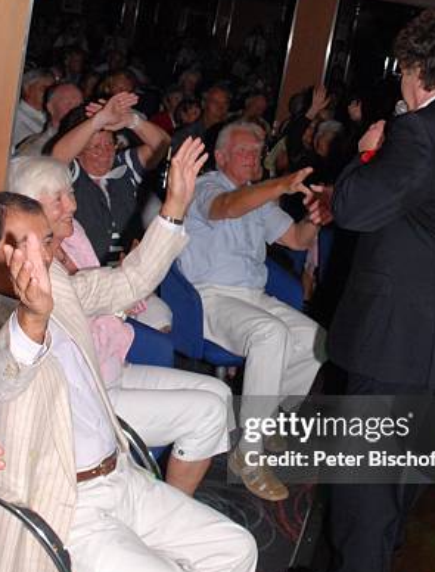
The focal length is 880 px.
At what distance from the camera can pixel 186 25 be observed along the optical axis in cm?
1605

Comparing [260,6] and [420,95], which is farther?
[260,6]

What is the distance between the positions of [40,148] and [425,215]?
7.42ft

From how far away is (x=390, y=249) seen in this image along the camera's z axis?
2.49 m

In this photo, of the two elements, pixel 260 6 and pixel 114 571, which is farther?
pixel 260 6

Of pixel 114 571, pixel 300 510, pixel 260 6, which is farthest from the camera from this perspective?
pixel 260 6

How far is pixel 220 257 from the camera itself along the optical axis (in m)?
3.85

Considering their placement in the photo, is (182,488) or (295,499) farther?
(295,499)

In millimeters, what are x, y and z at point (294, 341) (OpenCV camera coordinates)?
(337, 243, 3846)

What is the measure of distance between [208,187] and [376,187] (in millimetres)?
1550

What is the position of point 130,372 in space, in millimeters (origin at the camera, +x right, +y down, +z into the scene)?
(-279, 277, 2832)

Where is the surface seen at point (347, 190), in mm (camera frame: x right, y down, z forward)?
(356, -261, 2392)

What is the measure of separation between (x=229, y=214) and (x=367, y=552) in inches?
60.2

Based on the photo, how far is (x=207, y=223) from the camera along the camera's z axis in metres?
3.82

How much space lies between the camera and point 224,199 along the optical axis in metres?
3.63

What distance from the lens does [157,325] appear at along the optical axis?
11.3 ft

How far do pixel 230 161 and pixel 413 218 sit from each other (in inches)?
60.5

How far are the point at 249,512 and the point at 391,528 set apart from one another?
0.81m

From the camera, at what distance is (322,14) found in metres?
9.31

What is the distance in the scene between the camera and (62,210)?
2.43m

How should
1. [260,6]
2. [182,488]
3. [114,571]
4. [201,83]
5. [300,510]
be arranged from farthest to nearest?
[260,6]
[201,83]
[300,510]
[182,488]
[114,571]

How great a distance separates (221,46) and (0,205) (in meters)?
14.5

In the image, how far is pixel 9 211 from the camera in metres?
1.99
